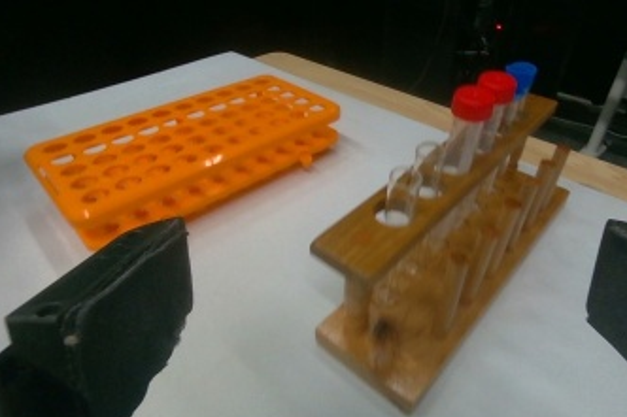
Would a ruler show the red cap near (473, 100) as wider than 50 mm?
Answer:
No.
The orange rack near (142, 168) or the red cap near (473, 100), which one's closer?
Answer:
The red cap.
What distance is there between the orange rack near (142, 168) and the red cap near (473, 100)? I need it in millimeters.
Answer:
~238 mm.
